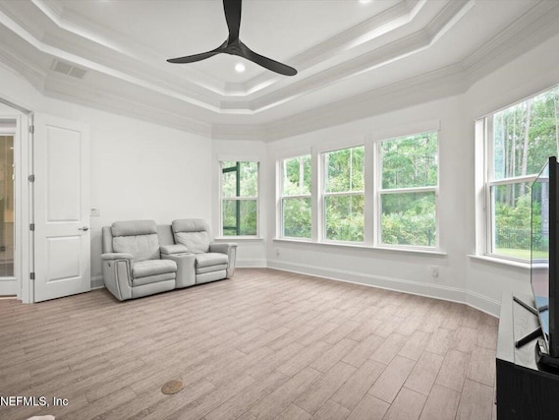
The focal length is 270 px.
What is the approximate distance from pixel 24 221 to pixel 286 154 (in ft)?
13.4

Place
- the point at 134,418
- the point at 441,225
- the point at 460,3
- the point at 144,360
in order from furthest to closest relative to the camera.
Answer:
the point at 441,225 > the point at 460,3 > the point at 144,360 > the point at 134,418

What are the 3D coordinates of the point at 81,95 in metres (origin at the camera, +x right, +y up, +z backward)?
(-2.90, 1.66, -3.90)

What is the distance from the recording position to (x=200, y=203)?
17.8 feet

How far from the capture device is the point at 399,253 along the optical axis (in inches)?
153

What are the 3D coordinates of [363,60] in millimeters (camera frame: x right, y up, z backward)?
(1069, 1915, -3495)

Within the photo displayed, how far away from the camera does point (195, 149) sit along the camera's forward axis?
5365mm

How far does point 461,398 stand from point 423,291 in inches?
85.5

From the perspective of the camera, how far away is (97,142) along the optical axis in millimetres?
4100

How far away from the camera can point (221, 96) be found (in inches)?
185

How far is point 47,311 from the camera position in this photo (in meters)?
3.08

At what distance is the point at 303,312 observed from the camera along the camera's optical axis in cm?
310

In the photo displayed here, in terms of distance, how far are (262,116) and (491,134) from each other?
3.52 metres

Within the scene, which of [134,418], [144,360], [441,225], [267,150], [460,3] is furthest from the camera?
[267,150]

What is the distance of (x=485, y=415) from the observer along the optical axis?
1.53 m

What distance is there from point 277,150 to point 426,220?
3.01m

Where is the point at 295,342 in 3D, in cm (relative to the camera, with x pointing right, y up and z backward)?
(14, -116, -237)

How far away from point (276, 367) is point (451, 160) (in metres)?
3.22

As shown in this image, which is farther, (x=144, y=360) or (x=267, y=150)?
(x=267, y=150)

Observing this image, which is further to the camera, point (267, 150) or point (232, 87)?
point (267, 150)

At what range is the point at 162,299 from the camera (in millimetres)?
3557

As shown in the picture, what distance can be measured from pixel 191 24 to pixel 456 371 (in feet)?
13.5
